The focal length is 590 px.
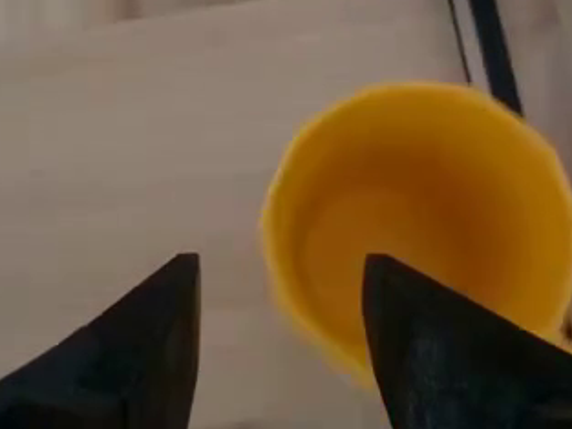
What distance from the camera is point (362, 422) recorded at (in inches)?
15.43

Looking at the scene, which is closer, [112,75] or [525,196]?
[525,196]

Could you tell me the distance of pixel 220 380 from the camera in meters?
0.254

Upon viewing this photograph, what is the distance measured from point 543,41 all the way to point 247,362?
0.330m

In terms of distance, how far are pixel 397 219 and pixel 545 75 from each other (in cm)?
24.2

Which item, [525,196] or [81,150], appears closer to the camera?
[525,196]

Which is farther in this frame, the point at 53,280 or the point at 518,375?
the point at 53,280

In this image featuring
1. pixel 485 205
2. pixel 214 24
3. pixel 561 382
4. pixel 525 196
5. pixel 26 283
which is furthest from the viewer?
pixel 214 24

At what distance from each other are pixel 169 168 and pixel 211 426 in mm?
115

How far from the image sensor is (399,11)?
0.289 metres

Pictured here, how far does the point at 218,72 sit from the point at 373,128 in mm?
114

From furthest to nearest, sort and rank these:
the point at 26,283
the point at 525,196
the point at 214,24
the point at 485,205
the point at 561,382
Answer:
the point at 214,24 > the point at 26,283 > the point at 485,205 > the point at 525,196 > the point at 561,382

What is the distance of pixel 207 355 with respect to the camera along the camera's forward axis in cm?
25.6

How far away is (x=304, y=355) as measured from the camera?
255 millimetres

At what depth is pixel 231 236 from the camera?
0.267 m

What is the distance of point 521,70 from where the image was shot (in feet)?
1.418

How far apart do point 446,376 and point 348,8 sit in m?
0.245

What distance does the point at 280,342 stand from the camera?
0.256m

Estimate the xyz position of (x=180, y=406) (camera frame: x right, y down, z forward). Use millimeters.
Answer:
(-15, 27, 85)

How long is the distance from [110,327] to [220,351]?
18.8 cm

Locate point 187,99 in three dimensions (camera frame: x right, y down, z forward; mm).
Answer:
(-48, -56, 281)

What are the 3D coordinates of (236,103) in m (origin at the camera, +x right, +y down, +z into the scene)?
(-0.024, -0.053, 0.281)

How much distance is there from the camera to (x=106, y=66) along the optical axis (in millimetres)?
284
